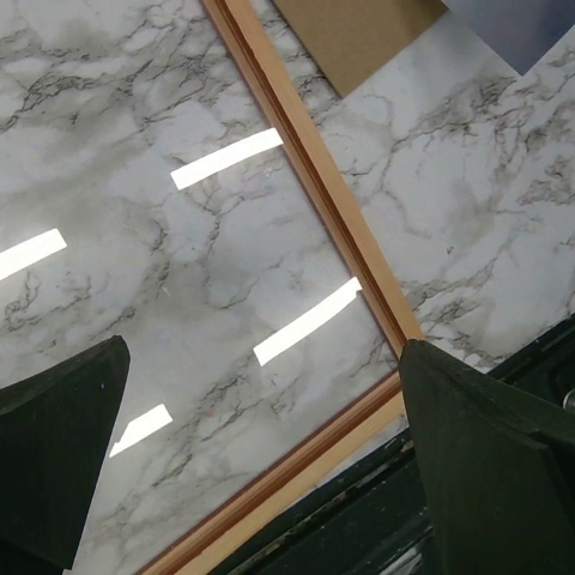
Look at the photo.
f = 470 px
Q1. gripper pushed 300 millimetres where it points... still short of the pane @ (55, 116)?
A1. No

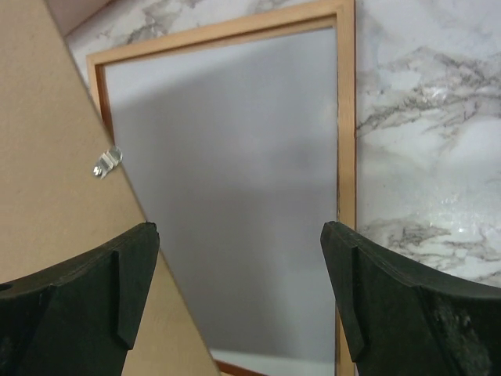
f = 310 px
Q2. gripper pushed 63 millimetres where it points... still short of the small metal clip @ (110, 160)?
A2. No

